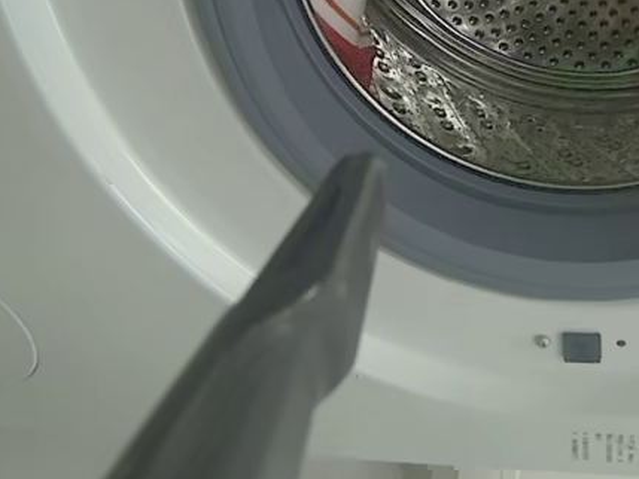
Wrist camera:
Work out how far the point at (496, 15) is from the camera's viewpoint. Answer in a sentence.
Measured from the camera, the point at (496, 15) is 27.9 in away.
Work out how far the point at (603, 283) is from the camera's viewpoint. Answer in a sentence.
Measured from the camera, the point at (603, 283) is 14.8 in away.
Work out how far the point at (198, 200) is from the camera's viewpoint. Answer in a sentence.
Measured from the camera, the point at (198, 200) is 17.1 in away.
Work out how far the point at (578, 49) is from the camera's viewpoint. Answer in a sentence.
Measured from the camera, the point at (578, 49) is 27.9 in away.
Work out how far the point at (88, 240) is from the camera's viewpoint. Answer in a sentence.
Measured from the camera, the point at (88, 240) is 17.8 in away.
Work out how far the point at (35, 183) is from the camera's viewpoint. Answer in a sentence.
Measured from the camera, the point at (35, 183) is 17.3 in away.
